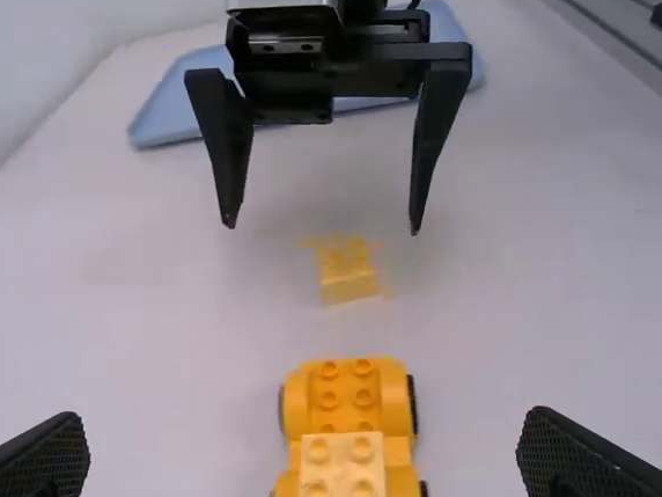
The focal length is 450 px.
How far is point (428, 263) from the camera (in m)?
0.285
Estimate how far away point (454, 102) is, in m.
0.212
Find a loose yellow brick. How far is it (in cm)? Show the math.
Pixel: (347, 279)
Edge pixels: (318, 273), (370, 259)
Span in pixels = √((370 - 318)² + (273 - 259)²) = 54 px
Physical span ≈ 3.2 cm
Depth = focal length · physical span / span in pixels = 450 · 3.2 / 54 = 26.7 cm
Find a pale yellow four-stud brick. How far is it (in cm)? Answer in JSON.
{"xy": [341, 490], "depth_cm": 16.0}
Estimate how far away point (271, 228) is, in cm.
34.2
